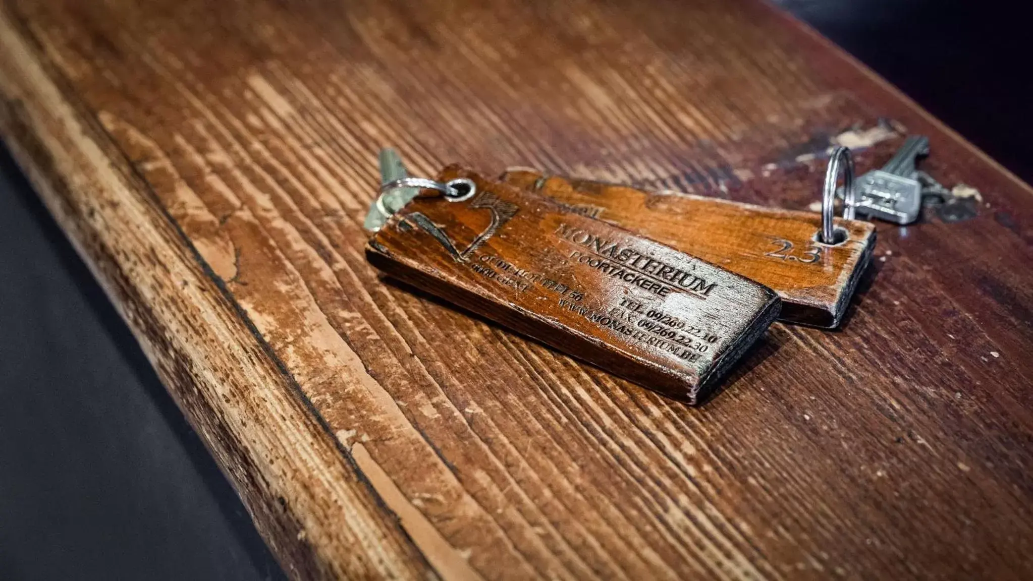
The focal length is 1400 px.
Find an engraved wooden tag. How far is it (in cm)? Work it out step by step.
Position in the image: (577, 284)
Edges: (387, 222), (750, 343)
Span in the image = sqrt((750 - 387)^2 + (343 - 222)^2) = 383 px
True span ≈ 10.5 cm
Depth = focal length * true span / span in the image = 1400 * 10.5 / 383 = 38.4 cm
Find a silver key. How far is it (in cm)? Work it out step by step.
Position in the image: (894, 186)
Edges: (875, 217), (924, 136)
Span in the image = sqrt((924 - 875)^2 + (217 - 136)^2) = 95 px
True span ≈ 2.9 cm
Depth = focal length * true span / span in the image = 1400 * 2.9 / 95 = 42.7 cm
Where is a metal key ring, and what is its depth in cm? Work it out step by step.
Position in the image: (830, 192)
Edges: (828, 243), (844, 148)
Span in the image = sqrt((844 - 828)^2 + (243 - 148)^2) = 96 px
True span ≈ 2.8 cm
Depth = focal length * true span / span in the image = 1400 * 2.8 / 96 = 40.8 cm
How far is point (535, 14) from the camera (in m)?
0.548
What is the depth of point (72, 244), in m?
0.459
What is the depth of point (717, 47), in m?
0.525
